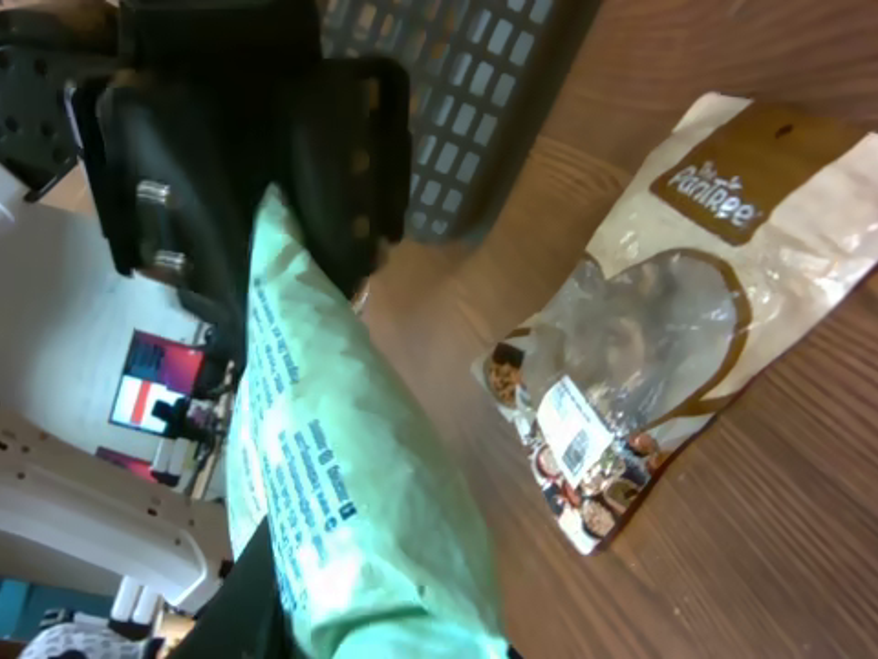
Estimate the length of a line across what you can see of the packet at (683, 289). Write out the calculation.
Actual size ≈ 21.4 cm
Endpoints: (527, 446), (846, 126)
Apparent size = √((846 − 527)² + (446 − 126)²) = 452 px
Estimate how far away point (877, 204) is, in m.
0.23
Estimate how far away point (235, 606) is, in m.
0.07
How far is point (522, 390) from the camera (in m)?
0.36
